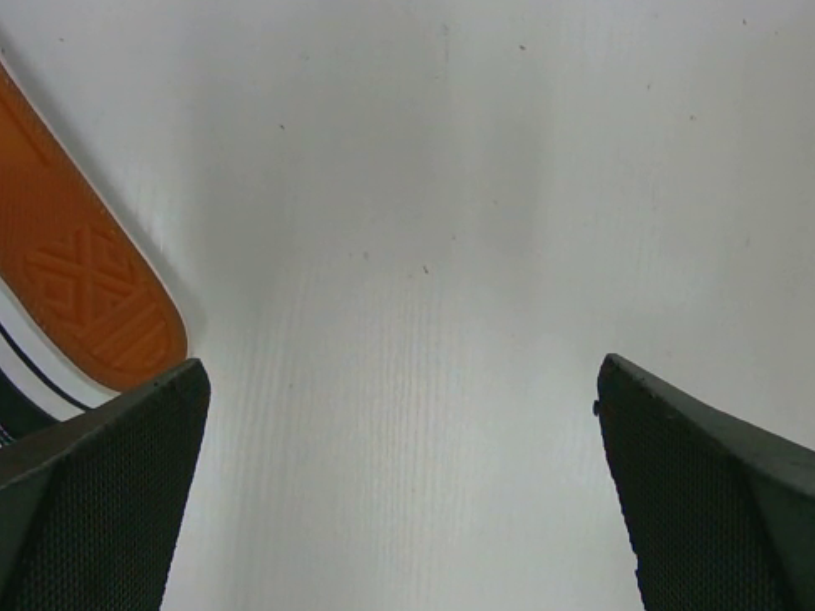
[request] Operator check: the black shoe seen at column 2, row 195 left or right of TCP?
[reply] Left.
[request] What is the projected distance from the fingertips to the black shoe seen at column 2, row 195 along the approach direction?
[reply] Approx. 7.8 cm.
